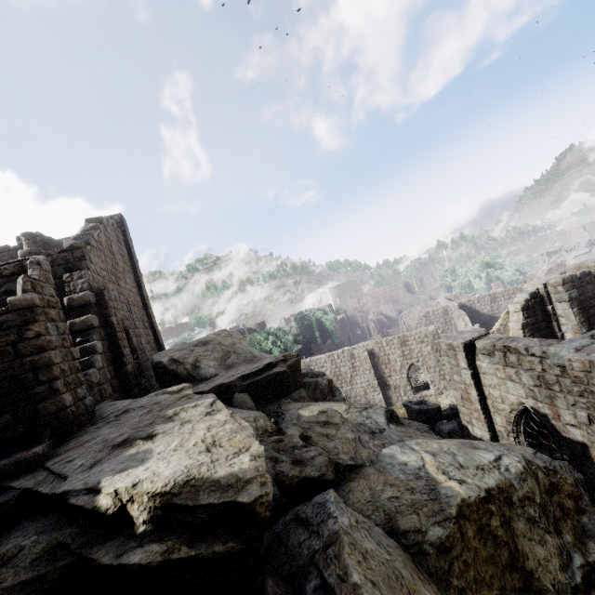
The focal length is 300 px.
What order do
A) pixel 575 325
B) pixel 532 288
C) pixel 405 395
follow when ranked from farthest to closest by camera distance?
1. pixel 405 395
2. pixel 532 288
3. pixel 575 325

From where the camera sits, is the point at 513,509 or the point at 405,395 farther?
the point at 405,395

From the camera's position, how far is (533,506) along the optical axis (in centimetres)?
504

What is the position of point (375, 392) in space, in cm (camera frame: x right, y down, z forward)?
(756, 928, 2897)

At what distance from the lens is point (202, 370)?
1293cm

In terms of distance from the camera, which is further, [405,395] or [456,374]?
[405,395]

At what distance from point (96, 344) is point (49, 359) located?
3.81 m

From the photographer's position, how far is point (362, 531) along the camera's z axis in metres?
3.79

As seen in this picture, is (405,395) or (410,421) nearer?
(410,421)

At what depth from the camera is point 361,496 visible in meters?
5.30

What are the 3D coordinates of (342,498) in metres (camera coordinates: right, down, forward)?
(0.82, 3.64, 5.39)

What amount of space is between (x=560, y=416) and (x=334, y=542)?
838 centimetres

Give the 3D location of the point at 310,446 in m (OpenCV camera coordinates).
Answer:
(0.27, 3.22, 6.43)

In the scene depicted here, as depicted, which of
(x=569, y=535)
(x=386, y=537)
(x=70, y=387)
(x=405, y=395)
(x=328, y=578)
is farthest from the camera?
(x=405, y=395)

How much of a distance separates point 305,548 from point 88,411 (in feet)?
20.7

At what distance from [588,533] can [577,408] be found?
345 centimetres

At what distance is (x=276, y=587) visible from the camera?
330cm

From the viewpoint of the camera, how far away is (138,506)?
3.56 meters

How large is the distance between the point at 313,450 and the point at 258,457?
8.93 feet

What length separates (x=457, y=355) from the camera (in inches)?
434

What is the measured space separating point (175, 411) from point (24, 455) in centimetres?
271

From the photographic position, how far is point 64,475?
15.8 feet

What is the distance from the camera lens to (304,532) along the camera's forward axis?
3918 millimetres
